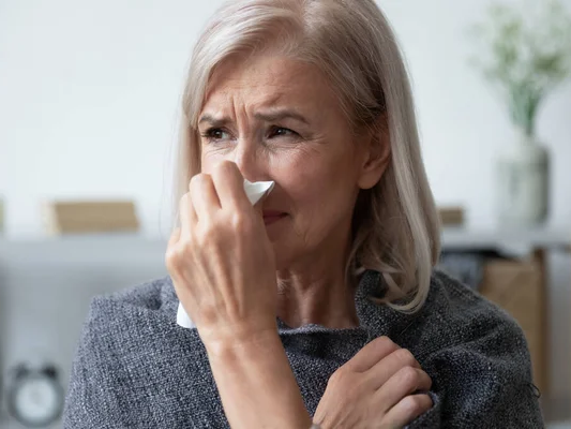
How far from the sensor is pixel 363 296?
137cm

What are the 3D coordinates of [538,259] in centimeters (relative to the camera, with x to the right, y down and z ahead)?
(93, 16, 307)

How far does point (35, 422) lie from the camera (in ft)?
9.92

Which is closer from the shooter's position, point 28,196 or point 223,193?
point 223,193

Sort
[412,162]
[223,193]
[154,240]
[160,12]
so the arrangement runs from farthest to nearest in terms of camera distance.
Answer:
[160,12]
[154,240]
[412,162]
[223,193]

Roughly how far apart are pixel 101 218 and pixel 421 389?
6.12 ft

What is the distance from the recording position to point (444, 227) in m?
2.82

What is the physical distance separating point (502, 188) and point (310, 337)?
1.79 m

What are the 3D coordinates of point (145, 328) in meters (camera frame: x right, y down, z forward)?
(-0.21, 0.17, 1.25)

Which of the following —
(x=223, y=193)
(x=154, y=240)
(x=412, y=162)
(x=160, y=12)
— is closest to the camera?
(x=223, y=193)

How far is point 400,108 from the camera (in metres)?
1.35

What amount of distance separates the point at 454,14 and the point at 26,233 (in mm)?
1787

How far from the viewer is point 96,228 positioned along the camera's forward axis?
2812mm

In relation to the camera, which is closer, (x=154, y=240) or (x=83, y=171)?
(x=154, y=240)

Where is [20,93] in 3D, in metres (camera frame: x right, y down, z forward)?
(-1.03, -0.47, 3.24)

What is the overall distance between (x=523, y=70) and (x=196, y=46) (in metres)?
2.02

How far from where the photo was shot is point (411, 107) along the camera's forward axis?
138 centimetres

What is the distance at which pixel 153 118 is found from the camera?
10.7ft

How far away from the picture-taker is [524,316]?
9.02 ft

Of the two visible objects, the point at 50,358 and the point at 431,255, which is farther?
the point at 50,358

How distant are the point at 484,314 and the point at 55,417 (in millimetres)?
2121

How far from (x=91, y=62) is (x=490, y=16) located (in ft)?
5.05

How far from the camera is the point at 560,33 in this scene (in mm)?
3035
